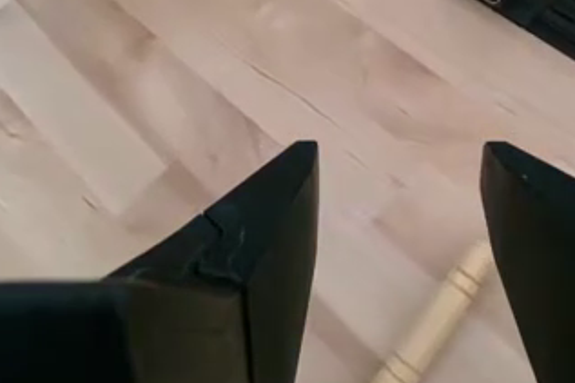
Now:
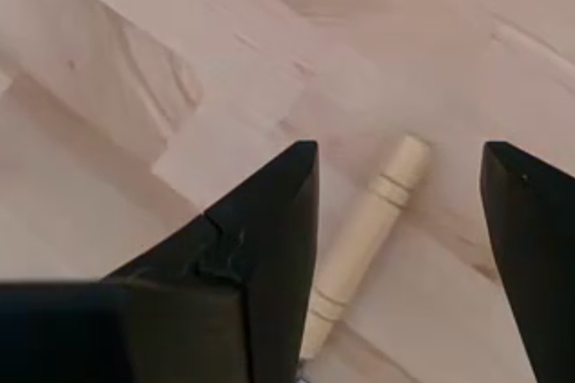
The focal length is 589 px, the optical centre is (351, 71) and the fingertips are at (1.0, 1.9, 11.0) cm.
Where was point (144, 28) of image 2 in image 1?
[272, 135]
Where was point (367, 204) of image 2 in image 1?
[443, 292]
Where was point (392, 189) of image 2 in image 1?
[466, 281]
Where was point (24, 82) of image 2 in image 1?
[176, 168]
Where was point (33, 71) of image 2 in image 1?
[183, 160]
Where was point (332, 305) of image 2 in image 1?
[412, 373]
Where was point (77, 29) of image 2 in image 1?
[221, 131]
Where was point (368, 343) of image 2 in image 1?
out of view
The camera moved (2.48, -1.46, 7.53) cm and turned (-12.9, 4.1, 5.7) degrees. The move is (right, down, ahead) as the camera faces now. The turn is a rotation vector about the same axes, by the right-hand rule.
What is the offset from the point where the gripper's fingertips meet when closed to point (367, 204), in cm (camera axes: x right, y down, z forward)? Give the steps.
Same point in image 1: (443, 292)
Lens distortion: small
With the camera's turn undone = (443, 292) rotated by (12.9, -4.1, -5.7) degrees = (410, 142)
Disparity in y = 142 − 204 = -62 px
Pixels from centre = 142 − 71 = 71 px
Depth = (focal length × move down − pixels from centre × move ahead) / disparity = (589 × (-1.46) − 71 × 7.53) / (-62) = (-859.94 − 534.63) / (-62) = -1394.57 / (-62) = 22.5 cm
Right of the camera = (x − centre x) × depth / focal length = (367 − 351) × 22.5 / 589 = 0.6 cm
Down from the camera = (y − centre y) × depth / focal length = (204 − 71) × 22.5 / 589 = 5.1 cm
From the fingertips = (right, down, depth) − fingertips = (0.6, 5.1, 22.5) − (1.0, 1.9, 11.0) = (-0.4, 3.2, 11.5) cm
Between the fingers? no
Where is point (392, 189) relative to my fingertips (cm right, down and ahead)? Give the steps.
Same point in image 1: (466, 281)
Lens distortion: small
With the camera's turn undone = (466, 281) rotated by (12.9, -4.1, -5.7) degrees = (431, 130)
Disparity in y = 130 − 189 = -59 px
Pixels from centre = 130 − 71 = 59 px
Depth = (focal length × move down − pixels from centre × move ahead) / disparity = (589 × (-1.46) − 59 × 7.53) / (-59) = (-859.94 − 444.27) / (-59) = -1304.21 / (-59) = 22.1 cm
Right of the camera = (x − centre x) × depth / focal length = (392 − 351) × 22.1 / 589 = 1.5 cm
Down from the camera = (y − centre y) × depth / focal length = (189 − 71) × 22.1 / 589 = 4.4 cm
From the fingertips = (right, down, depth) − fingertips = (1.5, 4.4, 22.1) − (1.0, 1.9, 11.0) = (0.5, 2.5, 11.1) cm
Between the fingers? no
